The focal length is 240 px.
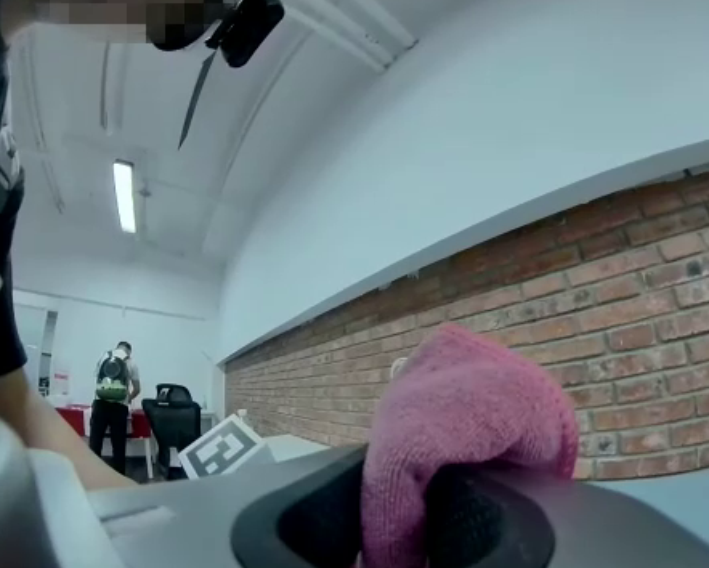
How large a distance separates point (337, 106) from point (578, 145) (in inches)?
73.03

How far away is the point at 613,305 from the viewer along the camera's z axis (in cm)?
35.9

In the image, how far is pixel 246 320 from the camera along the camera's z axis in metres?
2.185

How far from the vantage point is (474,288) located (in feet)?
2.210

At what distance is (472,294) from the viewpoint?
671 mm

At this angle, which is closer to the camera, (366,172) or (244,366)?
(366,172)

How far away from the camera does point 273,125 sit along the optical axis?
211.2cm

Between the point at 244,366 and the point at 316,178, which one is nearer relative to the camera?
the point at 316,178

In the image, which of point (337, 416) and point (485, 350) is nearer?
point (485, 350)

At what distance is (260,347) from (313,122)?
2076mm

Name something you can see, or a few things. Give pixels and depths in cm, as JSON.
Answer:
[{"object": "pink cloth", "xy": [462, 421], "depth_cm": 6.2}]

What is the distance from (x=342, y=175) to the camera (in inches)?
50.35

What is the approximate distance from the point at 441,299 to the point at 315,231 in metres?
0.846

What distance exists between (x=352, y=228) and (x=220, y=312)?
3422 millimetres

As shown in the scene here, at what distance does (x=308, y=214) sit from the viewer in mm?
1504

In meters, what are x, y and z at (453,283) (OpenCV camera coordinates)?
(0.315, -0.009, 0.737)

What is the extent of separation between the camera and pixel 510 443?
55mm

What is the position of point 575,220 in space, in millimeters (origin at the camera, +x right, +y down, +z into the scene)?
(561, -193, 476)
